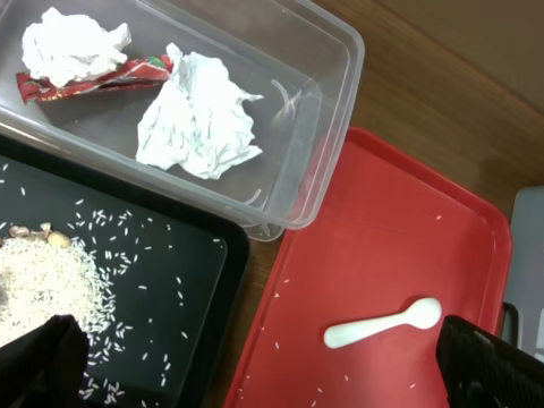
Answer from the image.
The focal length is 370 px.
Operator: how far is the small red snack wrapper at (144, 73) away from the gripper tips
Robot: Approx. 29.3cm.
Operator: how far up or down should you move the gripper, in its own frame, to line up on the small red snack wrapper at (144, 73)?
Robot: 3.4cm up.
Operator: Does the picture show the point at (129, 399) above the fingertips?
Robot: No.
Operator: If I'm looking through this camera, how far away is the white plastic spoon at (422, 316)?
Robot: Approx. 41.4cm.
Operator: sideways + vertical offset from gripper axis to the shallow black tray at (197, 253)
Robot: 6.0cm to the left; 12.1cm down.
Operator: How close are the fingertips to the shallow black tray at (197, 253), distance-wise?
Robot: Approx. 25.8cm.
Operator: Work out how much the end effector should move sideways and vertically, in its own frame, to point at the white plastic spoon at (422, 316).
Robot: 18.1cm to the right; 22.3cm down.
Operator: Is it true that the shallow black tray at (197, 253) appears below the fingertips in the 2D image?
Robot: No.
